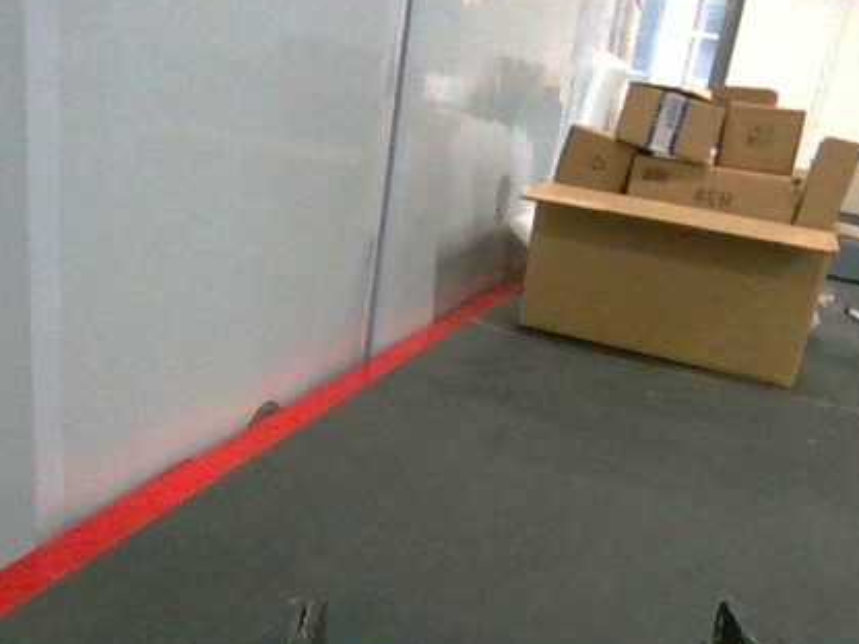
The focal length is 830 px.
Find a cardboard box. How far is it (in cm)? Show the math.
Position in the image: (663, 122)
Endpoints: (622, 111), (719, 133)
Apparent span = sqrt((719 - 622)^2 + (133 - 111)^2) = 99 px
Actual span ≈ 15.4 cm
Depth = focal length * actual span / apparent span = 830 * 15.4 / 99 = 129.1 cm
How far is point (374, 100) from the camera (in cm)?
101.8
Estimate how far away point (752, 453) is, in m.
1.011
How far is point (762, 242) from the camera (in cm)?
126.8
